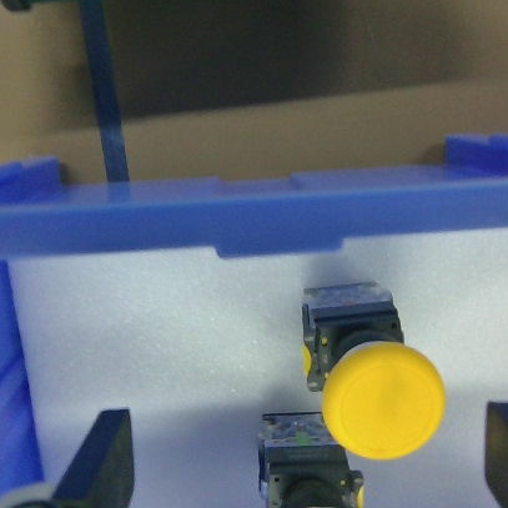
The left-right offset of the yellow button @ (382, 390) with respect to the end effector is 0.03 m to the right.
